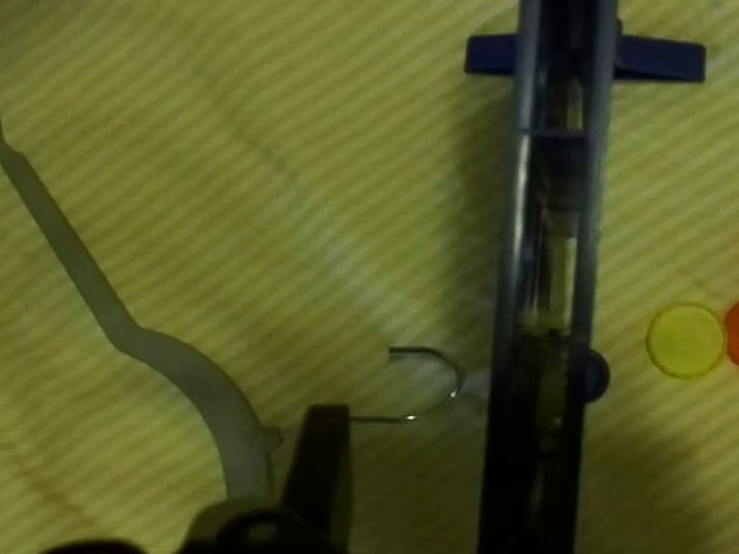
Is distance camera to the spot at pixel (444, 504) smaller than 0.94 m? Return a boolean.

true

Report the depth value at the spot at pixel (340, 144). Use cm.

about 39.5 cm

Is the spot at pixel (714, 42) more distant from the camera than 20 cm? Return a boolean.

true

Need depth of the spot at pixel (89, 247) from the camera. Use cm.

about 41.8 cm

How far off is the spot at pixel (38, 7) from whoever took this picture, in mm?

about 423 mm

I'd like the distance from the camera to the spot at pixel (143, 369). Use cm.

about 41.0 cm

